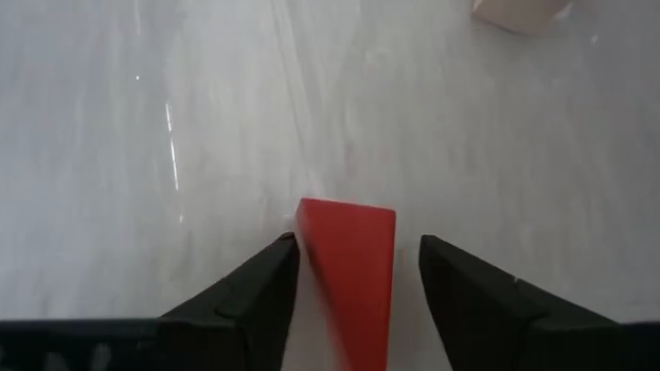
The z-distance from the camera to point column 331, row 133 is 12 cm.
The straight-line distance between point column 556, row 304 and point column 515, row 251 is 7 cm.
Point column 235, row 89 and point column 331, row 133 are 4 cm apart.
